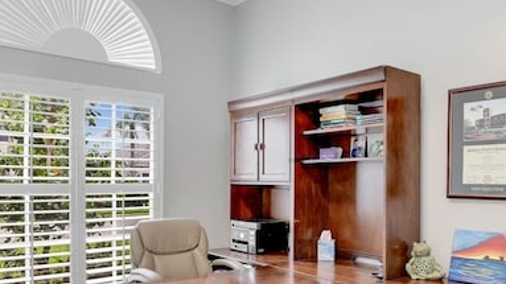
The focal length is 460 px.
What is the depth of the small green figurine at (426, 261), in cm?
262.7
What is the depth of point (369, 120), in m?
2.867
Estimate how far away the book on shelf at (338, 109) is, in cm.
303.5
